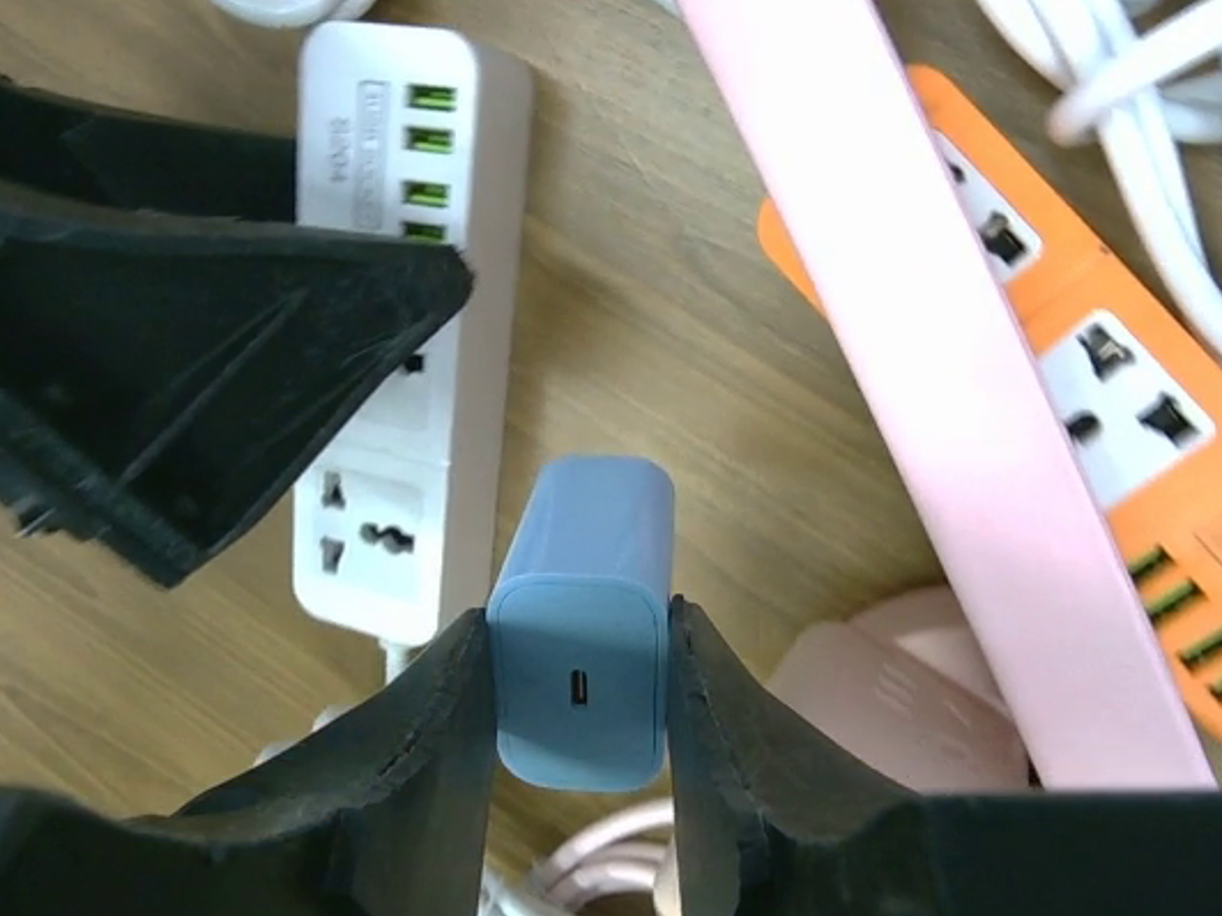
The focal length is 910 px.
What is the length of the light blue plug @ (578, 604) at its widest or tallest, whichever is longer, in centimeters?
Roughly 5.7 cm.
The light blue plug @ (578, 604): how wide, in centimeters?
Roughly 2.6 cm.
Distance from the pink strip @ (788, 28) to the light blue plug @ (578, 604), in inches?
Roughly 3.8 in.
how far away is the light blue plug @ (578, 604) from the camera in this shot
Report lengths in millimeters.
Roughly 131 mm.
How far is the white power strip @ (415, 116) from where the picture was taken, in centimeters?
Roughly 21.4 cm.
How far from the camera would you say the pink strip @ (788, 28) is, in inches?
Roughly 5.6 in.
